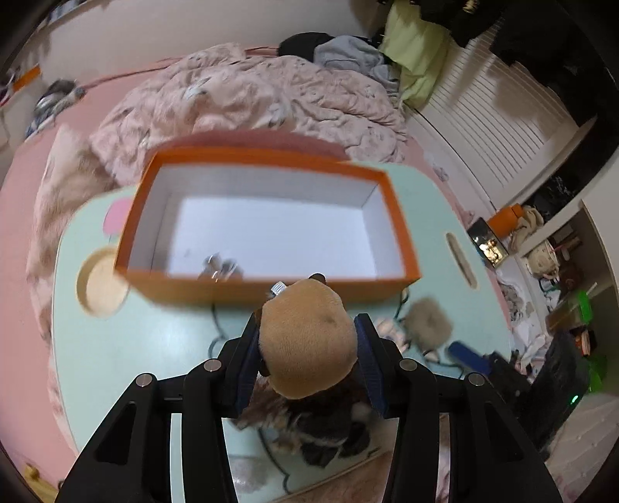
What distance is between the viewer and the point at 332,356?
92mm

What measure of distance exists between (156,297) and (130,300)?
0.129ft

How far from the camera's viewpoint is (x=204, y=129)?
1.350 ft

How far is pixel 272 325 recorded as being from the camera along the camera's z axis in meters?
0.094

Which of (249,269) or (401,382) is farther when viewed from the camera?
(249,269)

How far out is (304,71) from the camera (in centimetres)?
76.5

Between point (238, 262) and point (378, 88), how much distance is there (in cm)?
103.6

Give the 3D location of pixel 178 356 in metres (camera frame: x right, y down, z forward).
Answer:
(-0.112, 0.084, 0.171)

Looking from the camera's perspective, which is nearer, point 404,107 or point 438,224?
point 438,224

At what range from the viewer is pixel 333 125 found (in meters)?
0.647

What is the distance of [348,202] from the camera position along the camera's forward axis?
0.928ft

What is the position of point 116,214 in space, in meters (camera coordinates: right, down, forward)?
(-0.225, -0.053, 0.210)

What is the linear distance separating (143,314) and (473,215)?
0.915 m

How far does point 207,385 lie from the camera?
2.49 inches

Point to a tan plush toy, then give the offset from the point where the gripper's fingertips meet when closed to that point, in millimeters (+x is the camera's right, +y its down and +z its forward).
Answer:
(307, 341), offset (0, -2, -39)

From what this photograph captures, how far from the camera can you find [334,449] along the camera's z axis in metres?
0.138

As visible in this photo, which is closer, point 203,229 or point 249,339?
point 249,339

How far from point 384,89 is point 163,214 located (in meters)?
1.060
